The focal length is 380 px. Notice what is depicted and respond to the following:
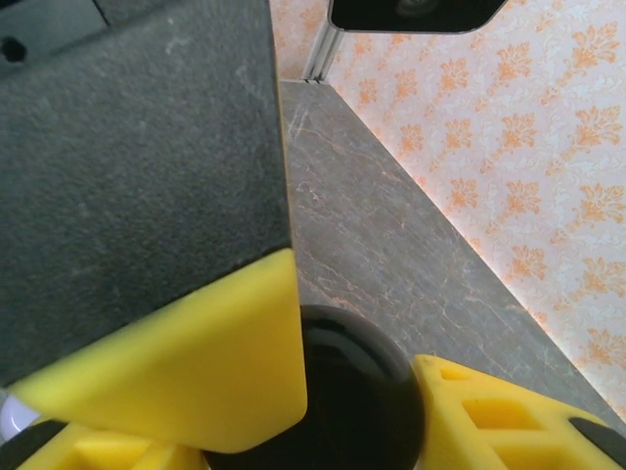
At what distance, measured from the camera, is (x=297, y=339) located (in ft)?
0.209

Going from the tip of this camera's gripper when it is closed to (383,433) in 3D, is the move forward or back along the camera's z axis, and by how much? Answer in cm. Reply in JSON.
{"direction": "back", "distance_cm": 1.7}

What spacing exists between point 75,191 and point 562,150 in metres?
0.581

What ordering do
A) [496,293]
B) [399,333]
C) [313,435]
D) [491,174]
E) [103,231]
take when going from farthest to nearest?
1. [491,174]
2. [496,293]
3. [399,333]
4. [313,435]
5. [103,231]

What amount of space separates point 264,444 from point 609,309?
1.846 feet

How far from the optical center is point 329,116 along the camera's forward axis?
0.704 metres

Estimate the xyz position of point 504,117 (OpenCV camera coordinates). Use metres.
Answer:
(0.272, -0.165, 0.552)

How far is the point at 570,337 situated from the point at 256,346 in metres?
0.600

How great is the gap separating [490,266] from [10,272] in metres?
0.634

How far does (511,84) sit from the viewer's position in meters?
0.538

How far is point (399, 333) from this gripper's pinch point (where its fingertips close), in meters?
0.355

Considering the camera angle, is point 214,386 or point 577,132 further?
point 577,132

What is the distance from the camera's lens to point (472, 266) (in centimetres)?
56.2

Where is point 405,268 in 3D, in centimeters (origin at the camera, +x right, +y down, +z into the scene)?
(11.6, 4.9, 50.3)

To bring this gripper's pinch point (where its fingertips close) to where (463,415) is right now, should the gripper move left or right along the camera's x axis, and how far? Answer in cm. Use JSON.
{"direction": "right", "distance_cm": 2.4}

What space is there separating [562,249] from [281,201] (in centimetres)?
57.0

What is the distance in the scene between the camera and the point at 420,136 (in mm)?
670

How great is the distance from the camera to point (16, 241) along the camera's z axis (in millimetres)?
51

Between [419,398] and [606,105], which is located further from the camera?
[606,105]

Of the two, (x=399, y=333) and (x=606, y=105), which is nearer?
(x=399, y=333)

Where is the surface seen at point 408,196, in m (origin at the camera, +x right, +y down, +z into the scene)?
(0.148, -0.057, 0.621)

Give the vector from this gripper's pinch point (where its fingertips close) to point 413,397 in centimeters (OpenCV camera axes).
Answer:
(1.9, -0.1, -1.5)

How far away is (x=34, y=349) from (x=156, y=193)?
0.093 feet

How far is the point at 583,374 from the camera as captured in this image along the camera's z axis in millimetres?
517

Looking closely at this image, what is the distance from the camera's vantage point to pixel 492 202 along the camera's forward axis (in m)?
0.584

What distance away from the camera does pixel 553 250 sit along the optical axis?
526 millimetres

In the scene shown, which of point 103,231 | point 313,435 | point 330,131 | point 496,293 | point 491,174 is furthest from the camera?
point 330,131
